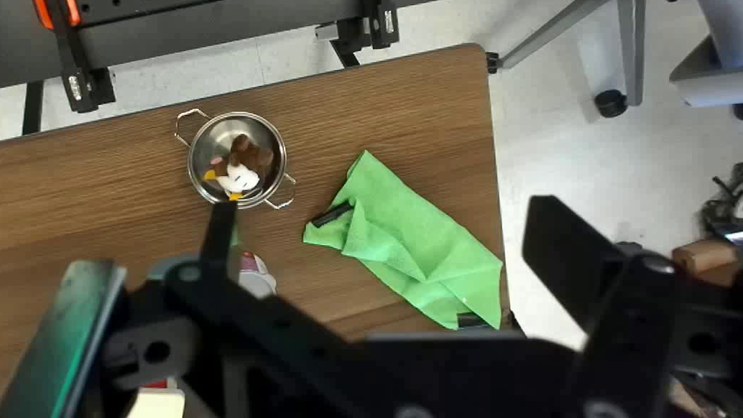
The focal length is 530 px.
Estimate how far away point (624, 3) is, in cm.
124.2
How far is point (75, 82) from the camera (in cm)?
44.4
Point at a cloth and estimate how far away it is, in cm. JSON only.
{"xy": [417, 238], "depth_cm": 60.8}
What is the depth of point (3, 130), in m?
1.18
